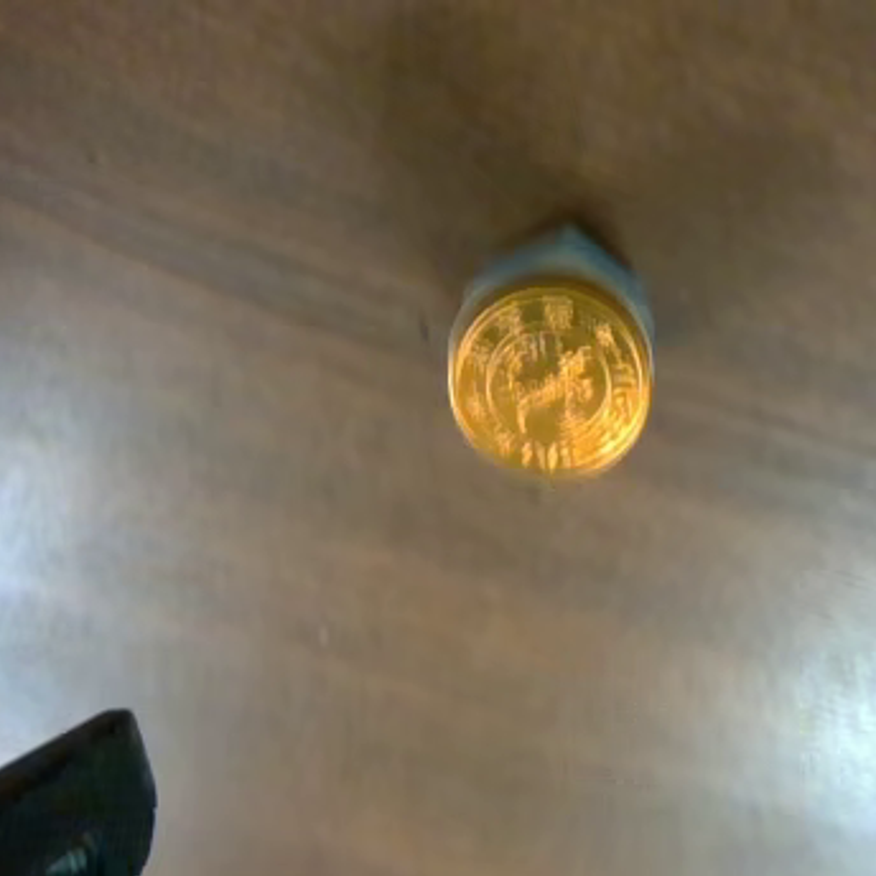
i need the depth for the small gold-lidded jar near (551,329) About 15.5 cm.
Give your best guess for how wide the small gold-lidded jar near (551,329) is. About 3.8 cm.
